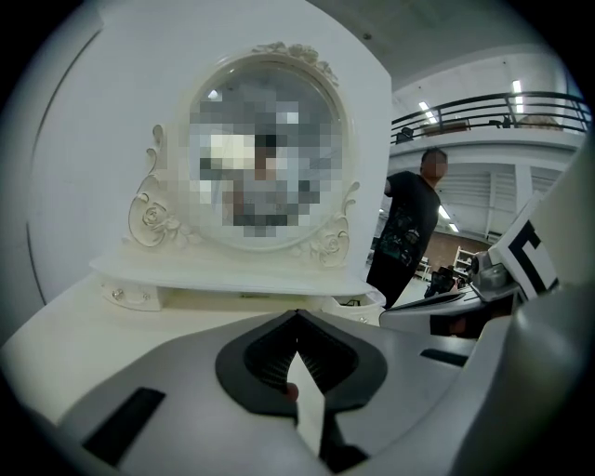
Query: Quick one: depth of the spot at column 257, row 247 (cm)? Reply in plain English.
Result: From where the picture was taken, the spot at column 257, row 247 is about 36.3 cm away.
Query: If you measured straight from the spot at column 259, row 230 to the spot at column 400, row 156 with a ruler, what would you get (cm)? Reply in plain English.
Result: In the real scene, the spot at column 259, row 230 and the spot at column 400, row 156 are separated by 294.7 cm, point to point.
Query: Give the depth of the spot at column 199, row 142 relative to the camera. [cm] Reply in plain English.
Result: The z-distance from the camera to the spot at column 199, row 142 is 28.0 cm.
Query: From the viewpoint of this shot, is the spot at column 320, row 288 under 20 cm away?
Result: no
